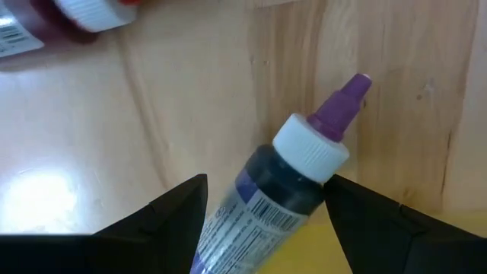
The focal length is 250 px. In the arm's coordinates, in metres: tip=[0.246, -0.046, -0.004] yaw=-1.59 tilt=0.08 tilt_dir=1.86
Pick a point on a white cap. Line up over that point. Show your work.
White cap: pixel (315, 155)
Going straight down, the gripper lands at: (268, 182)
Offset right in the picture ≈ 0.015 m
Offset up in the picture ≈ 0.022 m
Picture right, in the arm's axes = (cos(yaw), sin(yaw)) = (cos(-1.59), sin(-1.59)) = (-0.019, -1.000)
Picture up, in the arm's axes = (-sin(yaw), cos(yaw)) = (1.000, -0.019)
Move = offset right × picture right + offset up × picture up = 0.015 × (-0.019, -1.000) + 0.022 × (1.000, -0.019) = (0.022, -0.015) m
Goal = tip + move = (0.246, -0.046) + (0.022, -0.015) = (0.268, -0.061) m
Length of the move = √(0.022² + (-0.015)²) = 0.027 m
Lined up before moving (within 0.02 m)? 0.027 ≥ 0.02, so no
